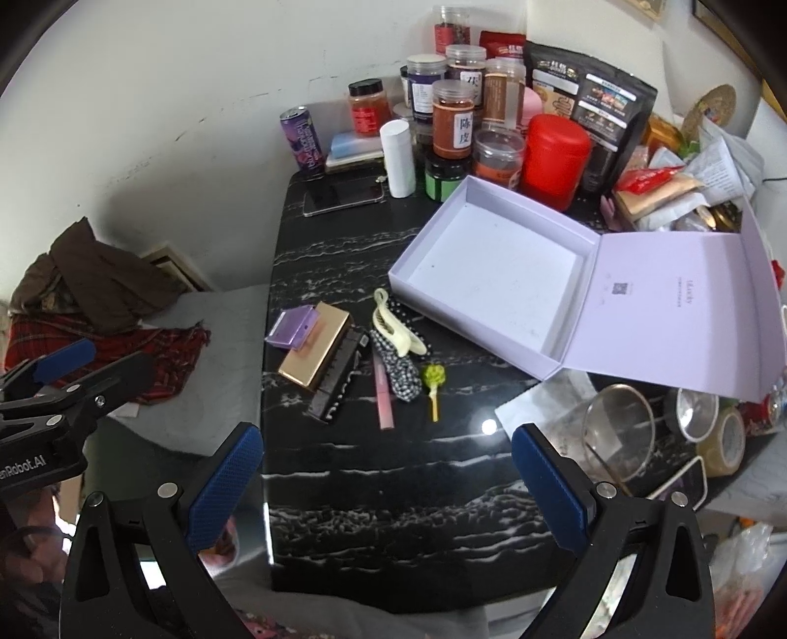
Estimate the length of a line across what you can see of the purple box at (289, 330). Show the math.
True size ~ 5.6 cm
Opposite edges: (280, 347), (305, 305)
Size in pixels = sqrt((305 - 280)**2 + (347 - 305)**2) = 49 px
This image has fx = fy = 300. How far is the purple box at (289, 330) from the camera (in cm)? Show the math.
Depth = focal length * true size / size in pixels = 300 * 5.6 / 49 = 34.3 cm
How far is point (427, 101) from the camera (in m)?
0.35
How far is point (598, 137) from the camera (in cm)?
31.6
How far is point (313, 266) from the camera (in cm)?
43.6
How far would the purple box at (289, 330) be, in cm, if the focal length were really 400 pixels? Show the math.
Depth = focal length * true size / size in pixels = 400 * 5.6 / 49 = 45.7 cm
